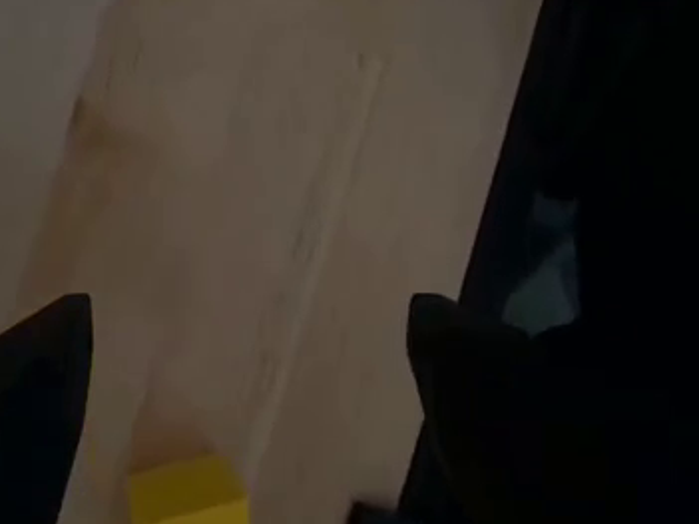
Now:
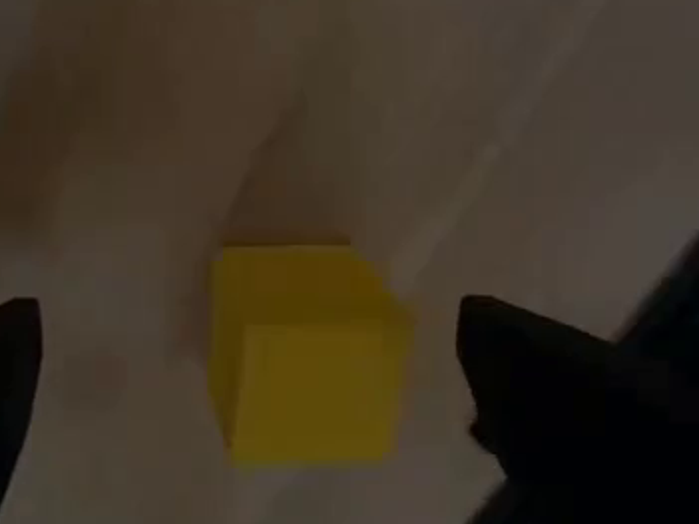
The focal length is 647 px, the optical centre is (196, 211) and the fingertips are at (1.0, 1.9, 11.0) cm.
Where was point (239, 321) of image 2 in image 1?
[144, 523]
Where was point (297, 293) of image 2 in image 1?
[178, 496]
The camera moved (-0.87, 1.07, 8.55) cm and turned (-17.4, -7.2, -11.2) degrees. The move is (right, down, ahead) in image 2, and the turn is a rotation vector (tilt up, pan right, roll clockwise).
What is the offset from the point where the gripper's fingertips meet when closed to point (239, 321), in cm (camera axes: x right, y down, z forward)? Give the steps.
Same point in image 1: (144, 523)
Lens distortion: small
With the camera's turn undone = (144, 523) rotated by (17.4, 7.2, 11.2) degrees = (191, 299)
Parallax in x = 191 - 239 = -48 px
Pixels from centre = 191 - 196 = -5 px
Depth = (focal length · move right - pixels from centre · move ahead) / parallax = (647 · (-0.87) - (-5) · 8.55) / (-48) = (-562.89 - (-42.75)) / (-48) = -520.14 / (-48) = 10.8 cm
Right of the camera = (x - centre x) · depth / focal length = (239 - 196) · 10.8 / 647 = 0.7 cm
Down from the camera = (y - centre y) · depth / focal length = (321 - 211) · 10.8 / 647 = 1.8 cm
Offset = (right, down, depth) - fingertips = (0.7, 1.8, 10.8) - (1.0, 1.9, 11.0) = (-0.3, -0.1, -0.2) cm
Is that point where the fingertips would close? yes
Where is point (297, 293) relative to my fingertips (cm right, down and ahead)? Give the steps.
Same point in image 1: (178, 496)
Lens distortion: small
With the camera's turn undone = (178, 496) rotated by (17.4, 7.2, 11.2) degrees = (225, 284)
Parallax in x = 225 - 297 = -72 px
Pixels from centre = 225 - 196 = 29 px
Depth = (focal length · move right - pixels from centre · move ahead) / parallax = (647 · (-0.87) - 29 · 8.55) / (-72) = (-562.89 - 247.95) / (-72) = -810.84 / (-72) = 11.3 cm
Right of the camera = (x - centre x) · depth / focal length = (297 - 196) · 11.3 / 647 = 1.8 cm
Down from the camera = (y - centre y) · depth / focal length = (293 - 211) · 11.3 / 647 = 1.4 cm
Offset = (right, down, depth) - fingertips = (1.8, 1.4, 11.3) - (1.0, 1.9, 11.0) = (0.8, -0.5, 0.3) cm
Is that point where the fingertips would close? yes
